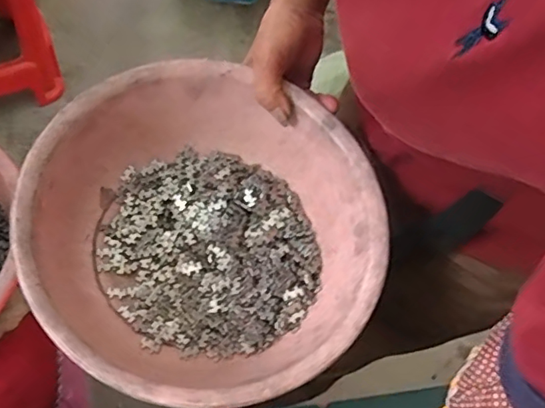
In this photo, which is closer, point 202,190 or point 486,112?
point 486,112

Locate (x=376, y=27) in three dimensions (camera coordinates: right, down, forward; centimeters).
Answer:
(4.8, -8.5, 27.3)

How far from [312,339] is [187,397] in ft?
0.39

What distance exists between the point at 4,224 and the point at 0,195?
3.7cm

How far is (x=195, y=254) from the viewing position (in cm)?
47.6

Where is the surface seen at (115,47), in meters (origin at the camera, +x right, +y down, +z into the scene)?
(-0.476, -0.467, 1.505)

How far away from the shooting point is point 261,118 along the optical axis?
502 mm

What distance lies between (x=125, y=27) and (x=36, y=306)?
4.476 ft

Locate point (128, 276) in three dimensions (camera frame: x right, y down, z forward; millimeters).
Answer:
(-136, 68, 458)

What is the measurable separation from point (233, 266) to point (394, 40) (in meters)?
0.27

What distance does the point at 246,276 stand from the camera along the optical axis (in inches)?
18.50

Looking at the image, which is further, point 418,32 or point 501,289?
point 501,289

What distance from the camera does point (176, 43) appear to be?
1.62 m

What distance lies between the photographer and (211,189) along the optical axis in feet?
1.66

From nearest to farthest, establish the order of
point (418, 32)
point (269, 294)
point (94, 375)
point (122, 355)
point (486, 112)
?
point (486, 112), point (418, 32), point (94, 375), point (122, 355), point (269, 294)

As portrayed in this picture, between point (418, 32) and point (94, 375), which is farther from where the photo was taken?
point (94, 375)

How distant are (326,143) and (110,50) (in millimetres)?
1213

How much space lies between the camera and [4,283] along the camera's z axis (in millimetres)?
484

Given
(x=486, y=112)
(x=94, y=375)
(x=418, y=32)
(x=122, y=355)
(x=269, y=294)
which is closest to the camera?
(x=486, y=112)

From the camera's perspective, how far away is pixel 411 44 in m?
0.25

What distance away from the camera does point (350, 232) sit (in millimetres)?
464

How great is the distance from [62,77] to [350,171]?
1166mm

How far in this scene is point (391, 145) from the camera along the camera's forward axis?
0.47 m
